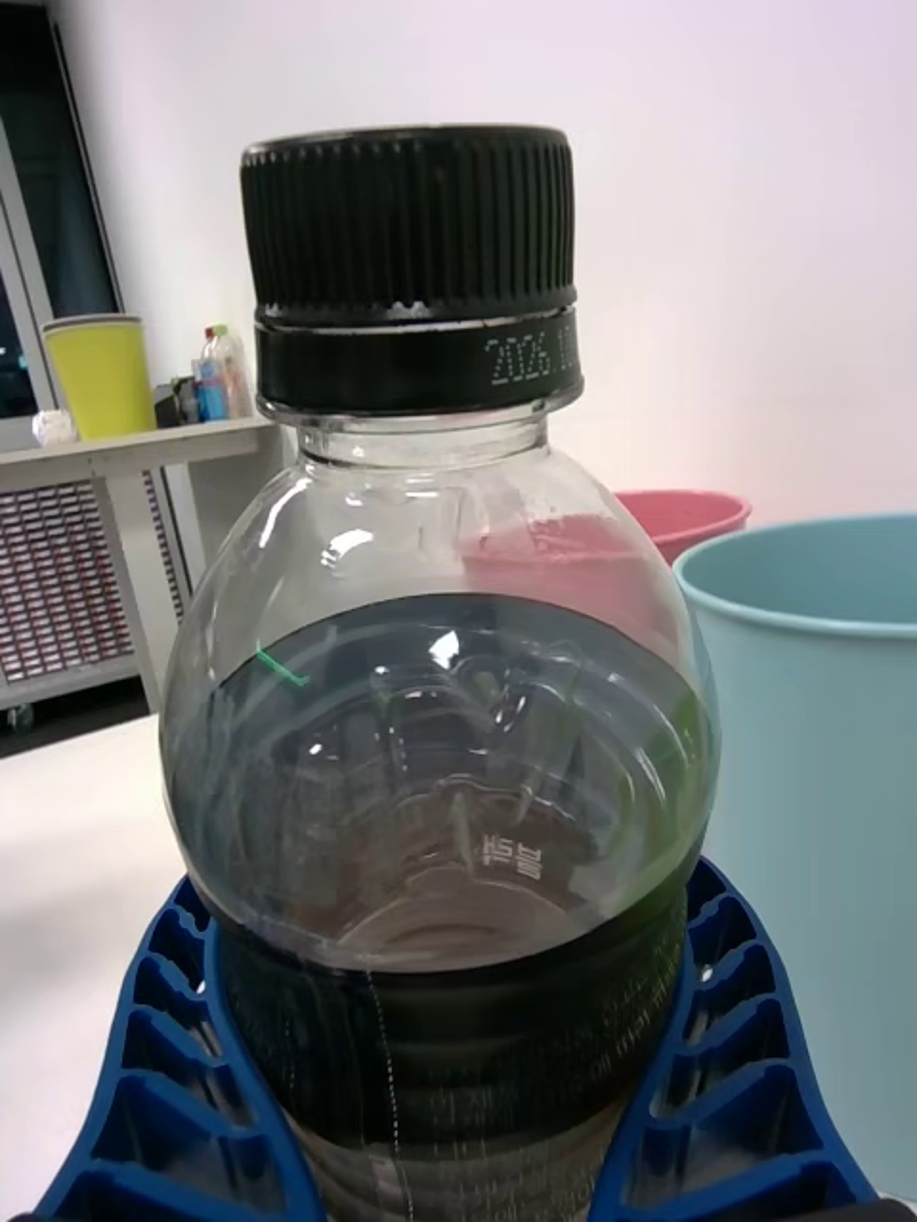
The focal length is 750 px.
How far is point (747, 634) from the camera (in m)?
0.239
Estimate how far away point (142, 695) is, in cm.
326.7
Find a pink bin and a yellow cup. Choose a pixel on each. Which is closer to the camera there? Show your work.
Pink bin: at (663, 520), depth ≈ 48.3 cm
Yellow cup: at (104, 375), depth ≈ 154.1 cm
Comparison: 48.3 < 154.1
Answer: pink bin
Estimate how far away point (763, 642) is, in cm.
23.4
